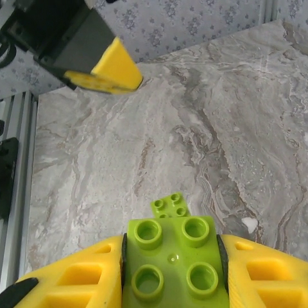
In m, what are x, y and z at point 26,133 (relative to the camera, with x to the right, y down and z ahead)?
(-0.275, -0.044, 0.556)

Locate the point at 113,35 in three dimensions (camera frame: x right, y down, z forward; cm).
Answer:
(-3.1, -9.3, 19.9)

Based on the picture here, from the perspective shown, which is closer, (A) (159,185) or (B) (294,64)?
(A) (159,185)

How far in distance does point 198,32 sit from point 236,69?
0.237 meters

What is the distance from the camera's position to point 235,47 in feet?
2.079

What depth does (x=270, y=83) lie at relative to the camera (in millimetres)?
498

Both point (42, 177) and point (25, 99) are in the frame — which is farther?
point (25, 99)

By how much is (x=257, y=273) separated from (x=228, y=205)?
275 millimetres

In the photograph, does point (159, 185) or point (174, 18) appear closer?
point (159, 185)

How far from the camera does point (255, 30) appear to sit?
0.678 metres

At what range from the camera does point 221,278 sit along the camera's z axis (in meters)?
0.072

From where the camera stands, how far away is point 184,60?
63.9 centimetres

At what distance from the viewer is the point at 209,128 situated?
0.444 m

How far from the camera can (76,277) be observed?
73mm

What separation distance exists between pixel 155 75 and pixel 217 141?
0.280 meters

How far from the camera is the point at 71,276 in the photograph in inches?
2.82

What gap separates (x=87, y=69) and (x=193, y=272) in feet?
0.566

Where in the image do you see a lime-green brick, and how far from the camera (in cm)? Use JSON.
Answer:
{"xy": [171, 260], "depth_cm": 8.0}
